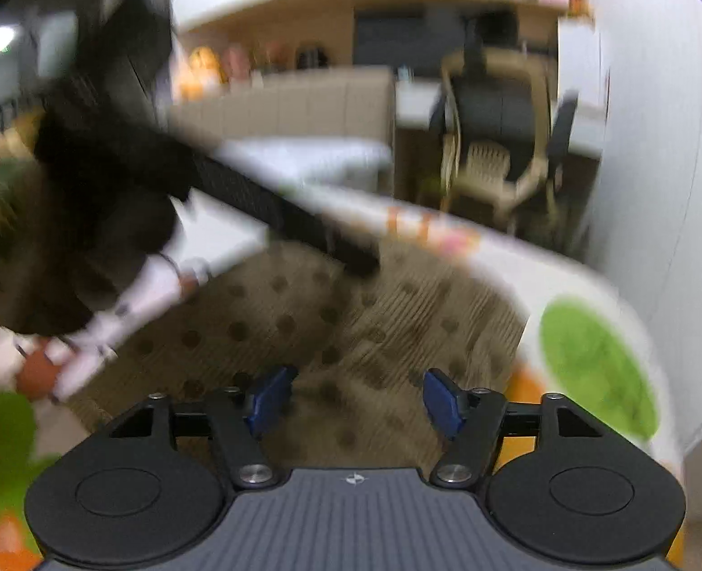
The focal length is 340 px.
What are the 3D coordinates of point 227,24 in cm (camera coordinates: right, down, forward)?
(-80.9, -170.0, 159.1)

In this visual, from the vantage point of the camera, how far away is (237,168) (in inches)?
4.76

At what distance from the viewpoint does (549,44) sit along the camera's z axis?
1.23m

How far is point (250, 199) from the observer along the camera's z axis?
12.7cm

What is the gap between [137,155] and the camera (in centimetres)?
10.6

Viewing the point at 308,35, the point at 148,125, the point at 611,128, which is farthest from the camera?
the point at 308,35

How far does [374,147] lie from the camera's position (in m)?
1.39

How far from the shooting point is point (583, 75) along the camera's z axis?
1002mm

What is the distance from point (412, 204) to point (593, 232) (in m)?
0.94

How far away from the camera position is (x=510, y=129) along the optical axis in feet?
3.83

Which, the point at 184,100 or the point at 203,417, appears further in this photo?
the point at 184,100

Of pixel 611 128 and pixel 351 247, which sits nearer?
pixel 351 247

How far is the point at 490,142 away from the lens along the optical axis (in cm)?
116.3

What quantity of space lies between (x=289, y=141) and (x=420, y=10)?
106.8cm

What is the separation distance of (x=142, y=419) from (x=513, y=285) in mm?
334

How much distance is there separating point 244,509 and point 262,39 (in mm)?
2551

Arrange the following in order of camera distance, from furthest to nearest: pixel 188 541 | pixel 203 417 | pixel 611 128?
pixel 611 128
pixel 203 417
pixel 188 541

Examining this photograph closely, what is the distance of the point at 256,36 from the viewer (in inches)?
71.45

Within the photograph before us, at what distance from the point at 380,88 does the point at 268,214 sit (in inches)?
55.71

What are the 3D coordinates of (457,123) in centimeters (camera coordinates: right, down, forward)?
(42.2, -65.4, 119.4)

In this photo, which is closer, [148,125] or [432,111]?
[148,125]

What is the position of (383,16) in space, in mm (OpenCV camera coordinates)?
(172, -1519, 1443)

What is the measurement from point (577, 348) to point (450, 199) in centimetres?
111.8
